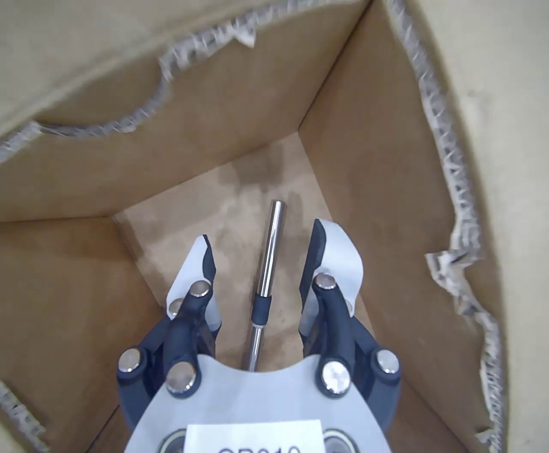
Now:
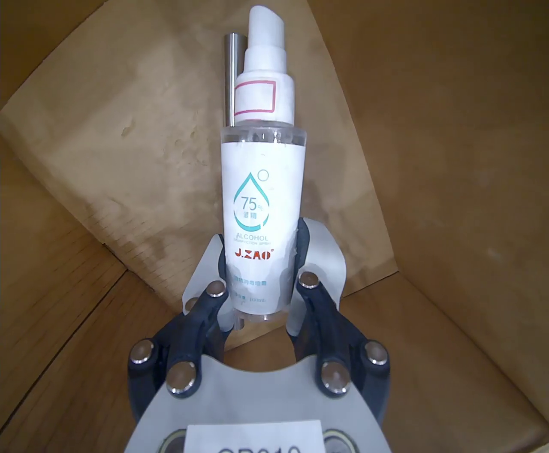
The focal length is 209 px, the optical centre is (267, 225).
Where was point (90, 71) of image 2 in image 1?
[189, 197]
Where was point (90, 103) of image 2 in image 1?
[183, 215]
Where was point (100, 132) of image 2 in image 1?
[184, 232]
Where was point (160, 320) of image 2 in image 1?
hidden
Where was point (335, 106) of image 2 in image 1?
hidden
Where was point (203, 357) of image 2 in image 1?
on the gripper
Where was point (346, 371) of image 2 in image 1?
on the gripper
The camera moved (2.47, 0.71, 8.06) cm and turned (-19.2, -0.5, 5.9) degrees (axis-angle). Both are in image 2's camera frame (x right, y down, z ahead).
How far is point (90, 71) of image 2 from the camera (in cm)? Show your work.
Match in image 1: (189, 197)
Lens distortion: too large to triangulate
Estimated depth: about 12.4 cm
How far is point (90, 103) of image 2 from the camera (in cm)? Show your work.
Match in image 1: (183, 215)
Lens distortion: too large to triangulate
Estimated depth: about 13.1 cm
